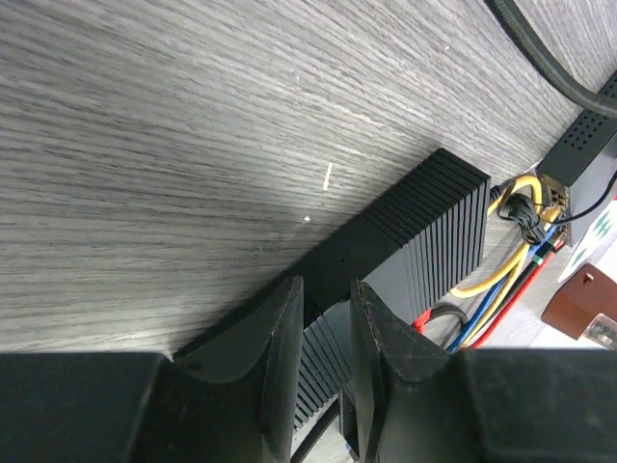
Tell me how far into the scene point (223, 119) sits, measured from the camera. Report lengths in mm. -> 109
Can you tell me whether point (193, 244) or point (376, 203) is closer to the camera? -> point (193, 244)
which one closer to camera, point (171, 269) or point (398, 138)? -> point (171, 269)
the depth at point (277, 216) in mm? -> 144
